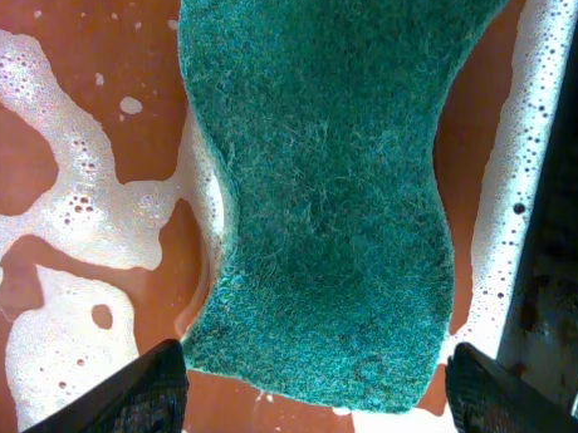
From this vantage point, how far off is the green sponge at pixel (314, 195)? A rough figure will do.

10 centimeters.

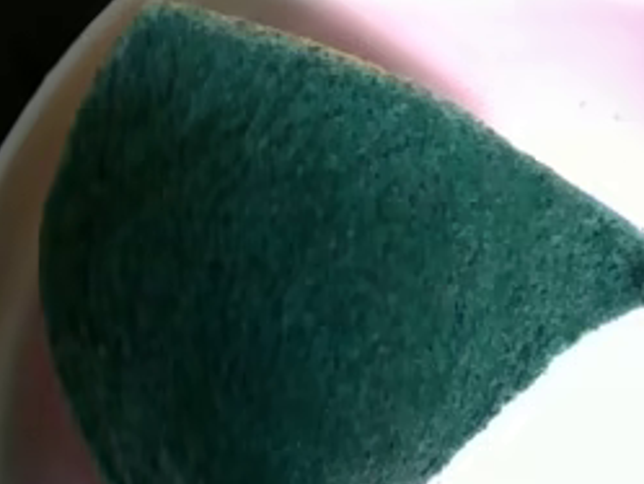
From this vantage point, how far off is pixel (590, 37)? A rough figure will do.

15 centimeters.

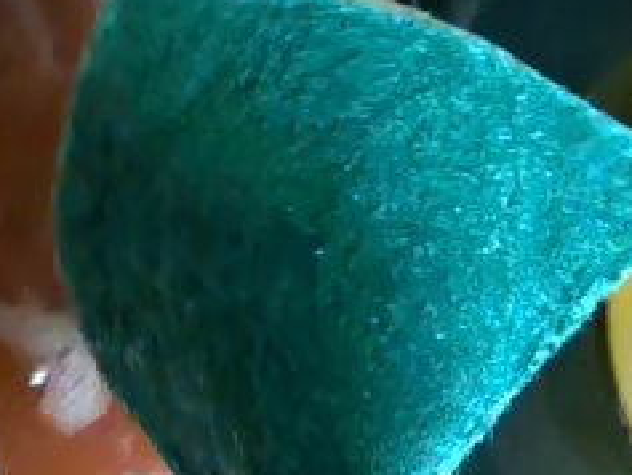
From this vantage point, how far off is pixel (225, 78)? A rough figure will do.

9 centimeters.

